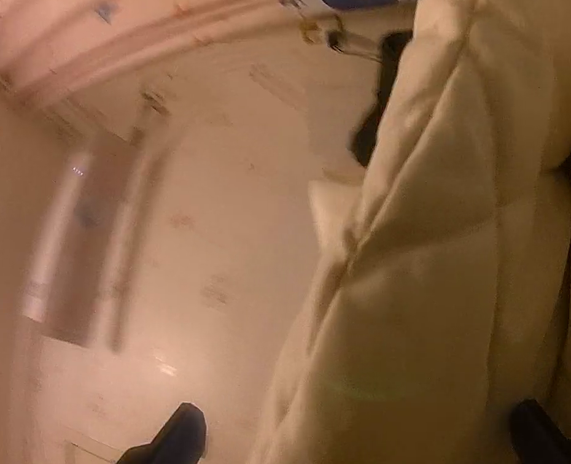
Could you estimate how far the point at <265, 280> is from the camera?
Its depth is about 47.5 inches.
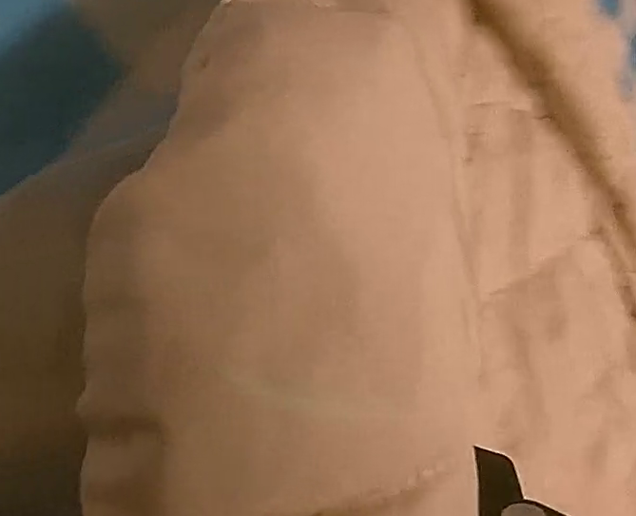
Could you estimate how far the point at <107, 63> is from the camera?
Its depth is about 5.0 inches.
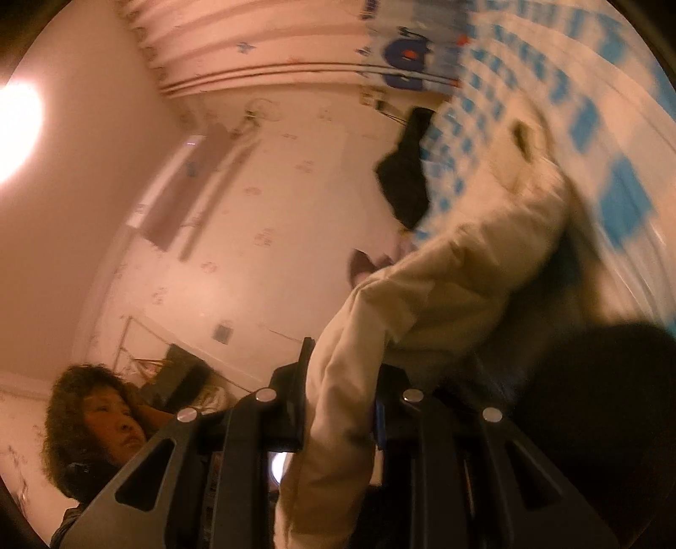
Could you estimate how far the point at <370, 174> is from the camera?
Its depth is about 52.6 inches.
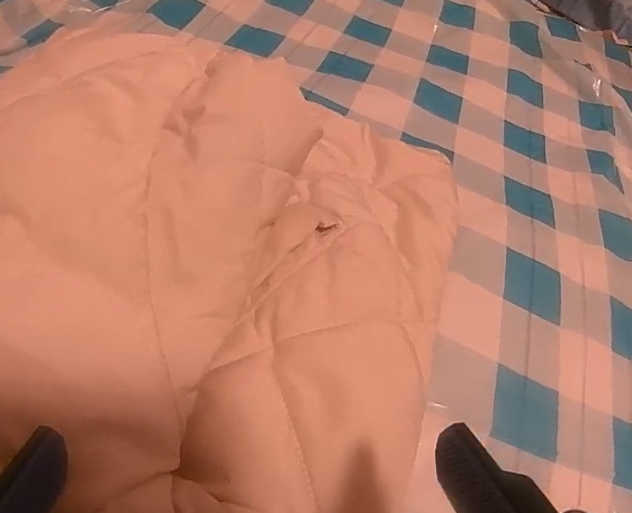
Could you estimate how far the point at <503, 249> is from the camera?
Its depth is about 13.4 inches.
